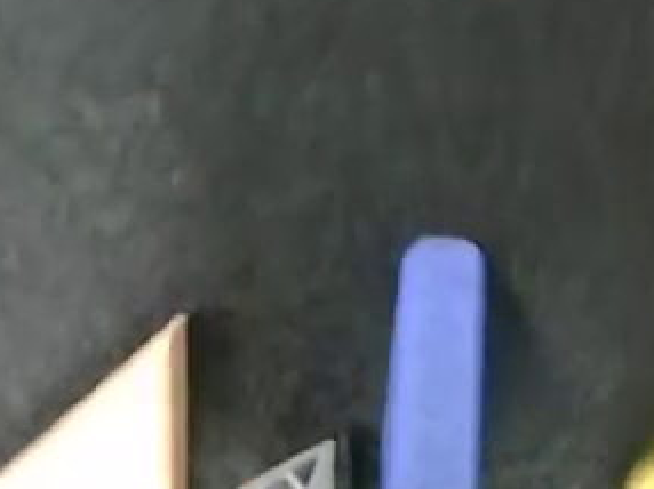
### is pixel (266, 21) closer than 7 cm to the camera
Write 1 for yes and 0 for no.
0

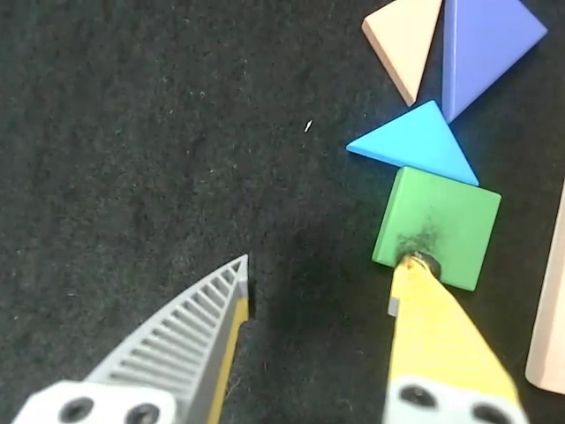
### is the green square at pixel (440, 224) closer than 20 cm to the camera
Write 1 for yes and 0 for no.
1

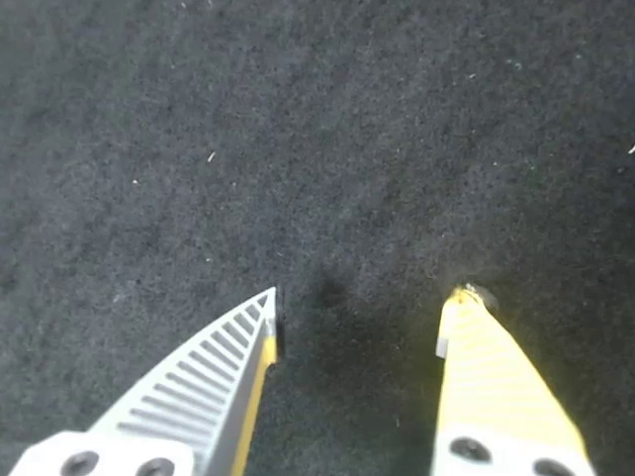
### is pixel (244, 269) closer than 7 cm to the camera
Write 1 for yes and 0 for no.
0

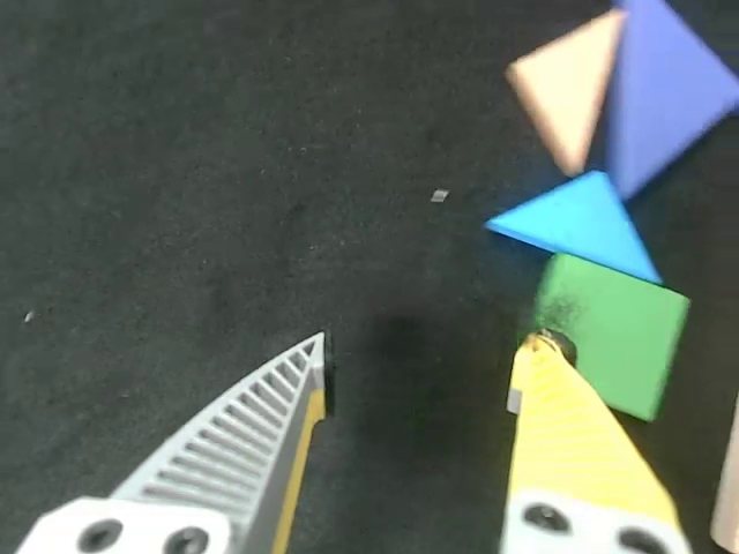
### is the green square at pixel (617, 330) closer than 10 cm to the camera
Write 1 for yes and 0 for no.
0

